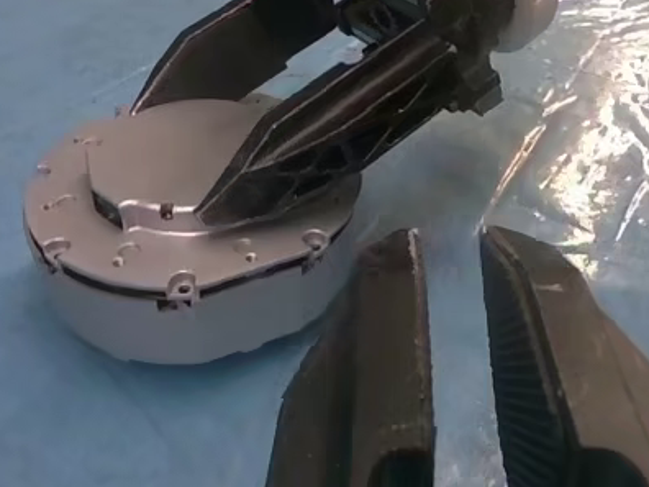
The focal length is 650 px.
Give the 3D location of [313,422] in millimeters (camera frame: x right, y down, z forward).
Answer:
(-1, 18, 68)

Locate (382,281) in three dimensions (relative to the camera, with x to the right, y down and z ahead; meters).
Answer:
(0.008, 0.005, 0.082)

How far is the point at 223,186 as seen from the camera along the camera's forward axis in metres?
0.156

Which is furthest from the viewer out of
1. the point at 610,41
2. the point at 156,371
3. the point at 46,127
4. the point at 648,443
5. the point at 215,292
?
the point at 610,41

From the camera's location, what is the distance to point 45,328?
7.80 inches

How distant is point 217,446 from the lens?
0.169 meters

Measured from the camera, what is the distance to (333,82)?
15.5 centimetres

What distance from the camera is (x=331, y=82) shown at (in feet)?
0.508

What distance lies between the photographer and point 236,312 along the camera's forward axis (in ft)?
0.539

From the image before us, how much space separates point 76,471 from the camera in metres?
0.166

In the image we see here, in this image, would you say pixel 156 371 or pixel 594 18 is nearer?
pixel 156 371

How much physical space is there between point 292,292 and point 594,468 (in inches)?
4.47

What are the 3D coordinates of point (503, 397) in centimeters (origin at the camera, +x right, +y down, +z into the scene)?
(2.2, 1.9, 8.0)

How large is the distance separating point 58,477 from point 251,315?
6.0 centimetres

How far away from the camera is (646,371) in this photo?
67 mm

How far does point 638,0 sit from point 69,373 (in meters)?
0.358

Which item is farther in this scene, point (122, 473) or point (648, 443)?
point (122, 473)

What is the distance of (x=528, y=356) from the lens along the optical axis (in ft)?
0.231

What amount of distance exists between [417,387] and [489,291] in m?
0.032

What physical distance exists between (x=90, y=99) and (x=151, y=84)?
0.106 m

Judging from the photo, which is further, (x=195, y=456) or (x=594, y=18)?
(x=594, y=18)

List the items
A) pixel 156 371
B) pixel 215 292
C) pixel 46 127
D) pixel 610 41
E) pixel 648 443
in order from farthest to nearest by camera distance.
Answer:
pixel 610 41
pixel 46 127
pixel 156 371
pixel 215 292
pixel 648 443
